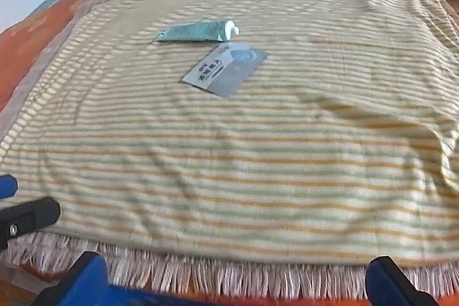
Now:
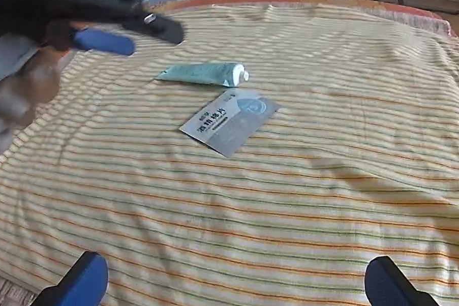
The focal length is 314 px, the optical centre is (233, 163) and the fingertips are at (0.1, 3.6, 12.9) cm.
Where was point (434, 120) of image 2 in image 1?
[407, 60]
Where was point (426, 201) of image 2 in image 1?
[400, 124]
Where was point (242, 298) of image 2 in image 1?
[250, 209]
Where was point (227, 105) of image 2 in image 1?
[222, 56]
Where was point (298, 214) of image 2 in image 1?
[290, 138]
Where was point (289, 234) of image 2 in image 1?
[285, 154]
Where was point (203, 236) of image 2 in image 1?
[212, 163]
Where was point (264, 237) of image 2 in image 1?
[263, 158]
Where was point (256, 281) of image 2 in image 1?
[260, 194]
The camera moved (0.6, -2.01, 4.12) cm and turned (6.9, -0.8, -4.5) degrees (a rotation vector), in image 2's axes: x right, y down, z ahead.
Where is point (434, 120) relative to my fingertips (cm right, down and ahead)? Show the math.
Same point in image 1: (407, 60)
Lens distortion: too large to triangulate
Estimated depth ~ 25.0 cm
Right of the camera ~ 19.0 cm
Down from the camera ~ -4.1 cm
Offset = (right, down, depth) - fingertips = (19.0, -4.1, 25.0) - (0.1, 3.6, 12.9) = (18.9, -7.7, 12.1) cm
If I closed now, would that point be between the fingertips? no
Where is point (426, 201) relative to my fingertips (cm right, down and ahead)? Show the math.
Same point in image 1: (400, 124)
Lens distortion: too large to triangulate
Estimated depth ~ 18.5 cm
Right of the camera ~ 13.2 cm
Down from the camera ~ 2.6 cm
Offset = (right, down, depth) - fingertips = (13.2, 2.6, 18.5) - (0.1, 3.6, 12.9) = (13.1, -1.0, 5.6) cm
If I closed now, would that point be between the fingertips? no
